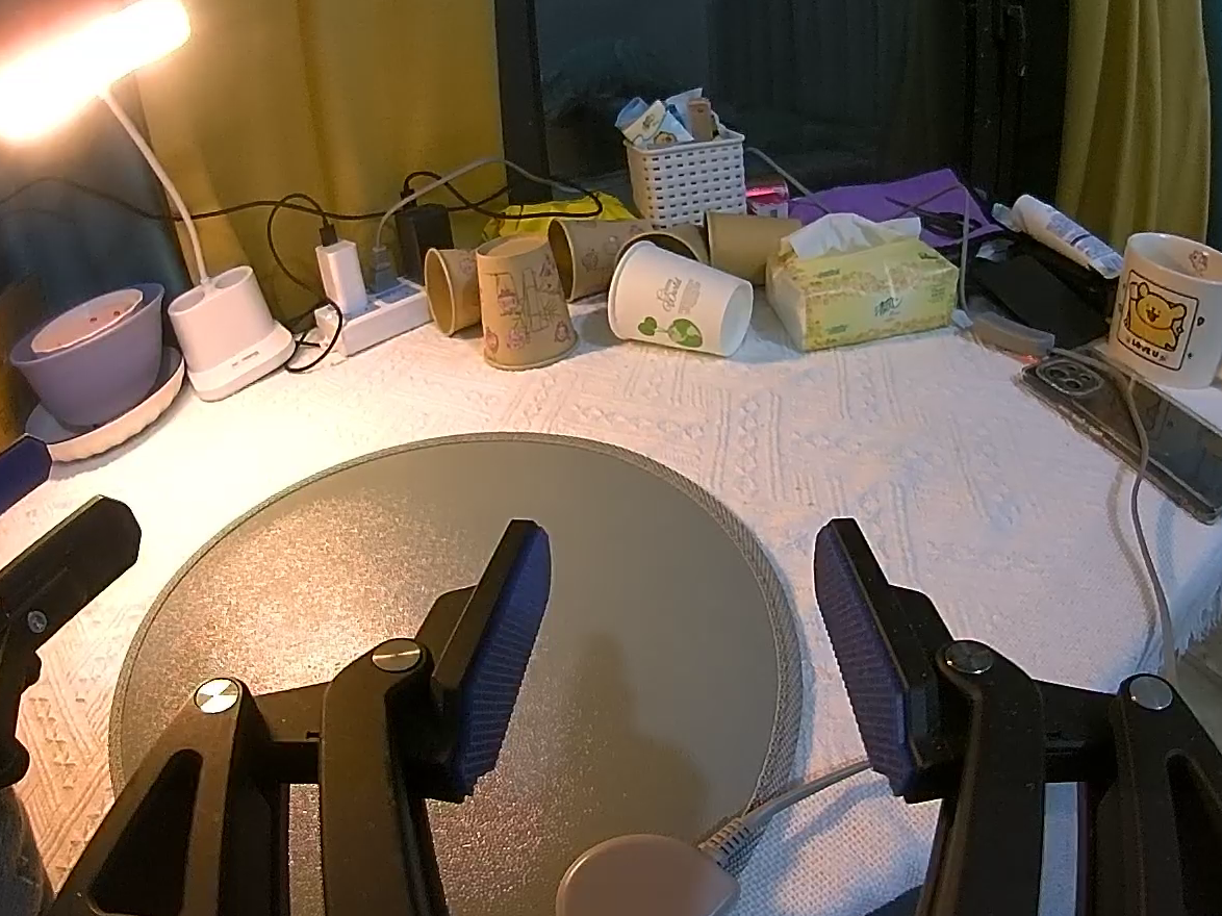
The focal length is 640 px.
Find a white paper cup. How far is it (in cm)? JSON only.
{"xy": [676, 301], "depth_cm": 41.9}
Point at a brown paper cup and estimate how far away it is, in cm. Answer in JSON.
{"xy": [525, 310], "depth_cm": 43.3}
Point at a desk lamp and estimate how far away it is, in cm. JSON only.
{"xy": [230, 338], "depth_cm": 45.9}
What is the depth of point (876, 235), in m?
0.447
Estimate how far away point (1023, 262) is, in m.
0.467
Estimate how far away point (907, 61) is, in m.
1.015
